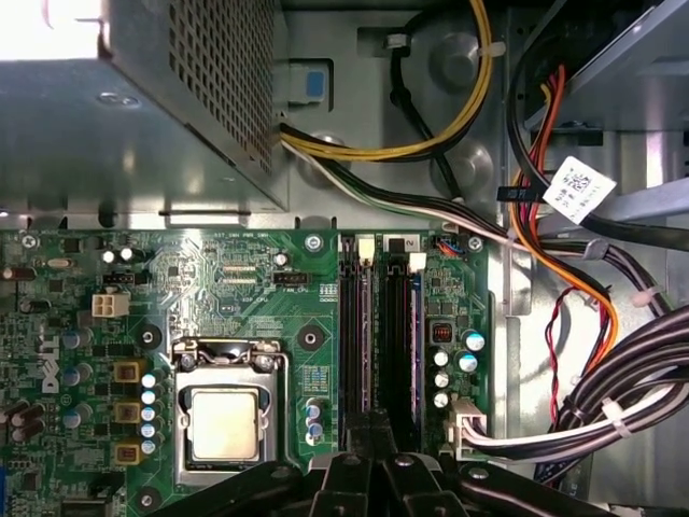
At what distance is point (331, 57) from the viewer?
0.206 m

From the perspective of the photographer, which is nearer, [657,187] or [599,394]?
[657,187]

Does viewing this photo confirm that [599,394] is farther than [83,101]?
Yes

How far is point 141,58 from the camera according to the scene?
0.063 m

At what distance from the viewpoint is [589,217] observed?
121mm

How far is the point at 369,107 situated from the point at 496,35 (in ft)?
0.222

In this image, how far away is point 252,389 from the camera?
0.619 ft

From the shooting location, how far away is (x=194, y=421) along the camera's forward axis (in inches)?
7.39

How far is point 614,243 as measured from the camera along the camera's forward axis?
178 mm

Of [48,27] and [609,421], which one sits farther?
[609,421]

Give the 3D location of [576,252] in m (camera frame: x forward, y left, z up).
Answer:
(0.167, -0.092, 0.004)

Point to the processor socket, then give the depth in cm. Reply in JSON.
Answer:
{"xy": [224, 423], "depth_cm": 18.8}

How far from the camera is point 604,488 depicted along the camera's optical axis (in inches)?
7.90

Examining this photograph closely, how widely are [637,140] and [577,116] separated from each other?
4.1cm

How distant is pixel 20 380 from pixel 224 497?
16.1 cm

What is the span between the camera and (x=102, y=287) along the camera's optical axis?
0.197 m

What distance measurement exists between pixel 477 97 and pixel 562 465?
130 mm

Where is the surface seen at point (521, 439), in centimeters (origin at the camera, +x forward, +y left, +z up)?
(14.2, -6.0, -5.9)
